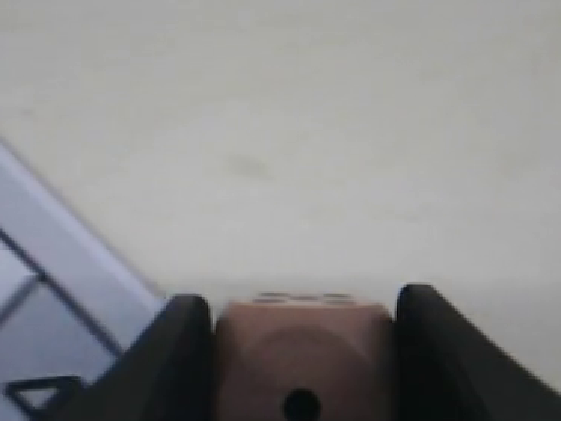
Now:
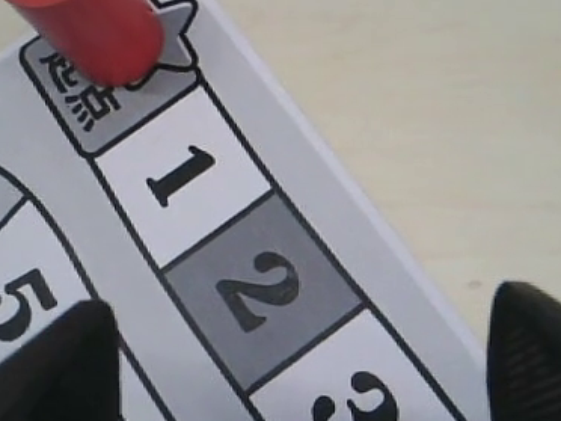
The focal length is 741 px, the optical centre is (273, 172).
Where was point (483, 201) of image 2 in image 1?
[29, 23]
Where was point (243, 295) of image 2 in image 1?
out of view
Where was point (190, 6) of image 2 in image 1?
out of view
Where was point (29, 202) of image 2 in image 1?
out of view
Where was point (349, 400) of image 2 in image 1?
out of view
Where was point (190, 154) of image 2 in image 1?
out of view
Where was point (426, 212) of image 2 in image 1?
out of view
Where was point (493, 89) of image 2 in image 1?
out of view
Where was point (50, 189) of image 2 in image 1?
out of view
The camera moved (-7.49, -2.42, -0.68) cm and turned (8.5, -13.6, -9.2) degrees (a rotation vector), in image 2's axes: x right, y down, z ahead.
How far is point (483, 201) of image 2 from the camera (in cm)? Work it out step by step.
In image 1: (29, 23)
Lens distortion: small
Corrected for the turn = (29, 23) rotated by (-8.5, 13.6, 9.2) degrees = (232, 118)
Shift in x = 232 - 483 = -251 px
Pixels from centre = 232 - 273 = -41 px
Depth = (focal length * move right - pixels from centre * move ahead) / shift = (741 * (-7.49) - (-41) * (-0.68)) / (-251) = (-5550.09 - 27.88) / (-251) = -5577.97 / (-251) = 22.2 cm
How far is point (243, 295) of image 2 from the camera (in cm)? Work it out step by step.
In image 1: out of view, so can't triangulate
Estimated depth ~ 22.8 cm
